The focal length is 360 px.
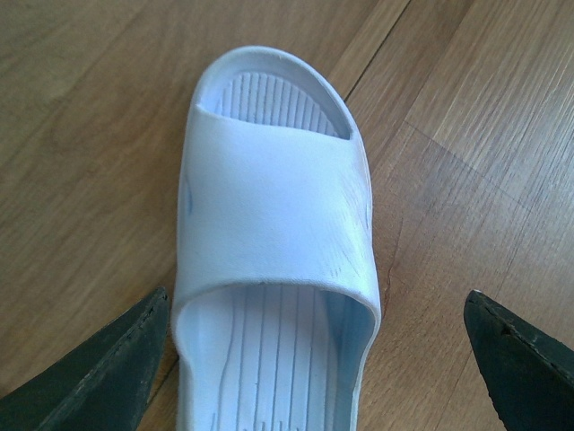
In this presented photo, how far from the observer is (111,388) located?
0.072 m

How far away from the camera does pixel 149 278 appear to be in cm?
17.5

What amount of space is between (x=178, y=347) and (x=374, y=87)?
178 millimetres

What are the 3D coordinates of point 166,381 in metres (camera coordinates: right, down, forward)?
(-0.058, 0.077, 0.170)

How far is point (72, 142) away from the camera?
177 mm

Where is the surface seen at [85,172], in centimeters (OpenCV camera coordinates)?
(-10.0, -2.3, 17.6)

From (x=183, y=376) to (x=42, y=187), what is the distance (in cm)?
11.3

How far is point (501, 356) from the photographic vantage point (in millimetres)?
84

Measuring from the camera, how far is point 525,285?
218 millimetres

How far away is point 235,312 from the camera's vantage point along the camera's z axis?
0.165m

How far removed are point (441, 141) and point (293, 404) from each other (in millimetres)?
172

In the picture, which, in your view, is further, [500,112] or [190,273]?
[500,112]

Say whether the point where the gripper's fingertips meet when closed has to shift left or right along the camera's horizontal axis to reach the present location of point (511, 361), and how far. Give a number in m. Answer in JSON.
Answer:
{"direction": "right", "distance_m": 0.043}

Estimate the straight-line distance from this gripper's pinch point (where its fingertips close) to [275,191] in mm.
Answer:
57

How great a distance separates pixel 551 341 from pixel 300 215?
8.8cm

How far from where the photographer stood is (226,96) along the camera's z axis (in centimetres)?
17.4

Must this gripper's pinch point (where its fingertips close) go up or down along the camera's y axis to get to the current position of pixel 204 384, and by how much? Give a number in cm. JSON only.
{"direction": "down", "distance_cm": 4.8}

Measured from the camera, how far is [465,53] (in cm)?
23.4

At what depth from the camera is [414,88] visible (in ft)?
0.727

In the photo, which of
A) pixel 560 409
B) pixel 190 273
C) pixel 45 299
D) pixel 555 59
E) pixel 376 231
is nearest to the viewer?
pixel 560 409

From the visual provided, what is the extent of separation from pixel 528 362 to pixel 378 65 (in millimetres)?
190

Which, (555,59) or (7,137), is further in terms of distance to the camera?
(555,59)

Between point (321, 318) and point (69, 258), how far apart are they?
0.410ft

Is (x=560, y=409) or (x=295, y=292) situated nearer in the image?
(x=560, y=409)

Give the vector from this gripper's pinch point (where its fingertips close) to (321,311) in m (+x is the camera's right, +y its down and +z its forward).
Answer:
(0.009, 0.023, 0.076)

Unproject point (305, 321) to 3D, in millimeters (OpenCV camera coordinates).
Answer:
(9, 50, 174)

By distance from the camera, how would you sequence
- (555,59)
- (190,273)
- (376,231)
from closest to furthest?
(190,273) → (376,231) → (555,59)
